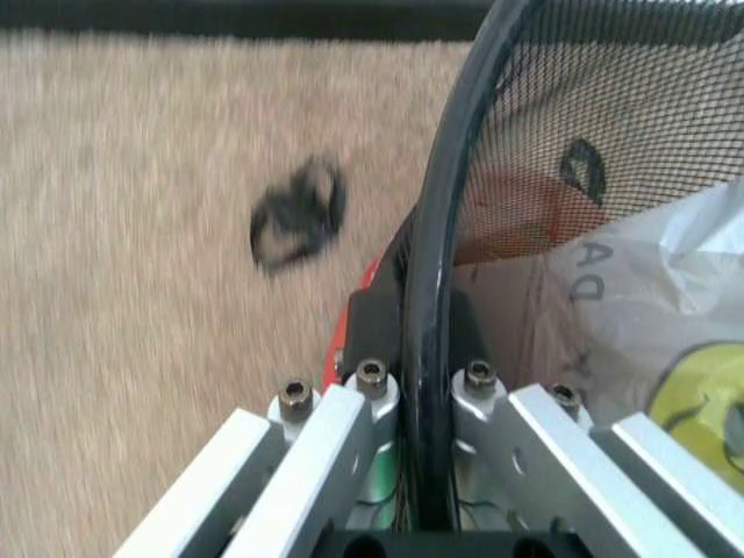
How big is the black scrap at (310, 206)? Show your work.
True size ≈ 10.1 cm
Edges: (251, 249), (344, 183)
Size in pixels = √((344 - 251)² + (249 - 183)²) = 114 px
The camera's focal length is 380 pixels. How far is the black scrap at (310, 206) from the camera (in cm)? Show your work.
Depth = focal length · true size / size in pixels = 380 · 10.1 / 114 = 33.7 cm
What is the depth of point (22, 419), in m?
0.272
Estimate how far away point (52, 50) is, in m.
0.325
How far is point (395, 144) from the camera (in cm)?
39.1
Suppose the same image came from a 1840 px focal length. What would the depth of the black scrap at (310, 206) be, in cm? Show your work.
Depth = focal length · true size / size in pixels = 1840 · 10.1 / 114 = 163.0 cm
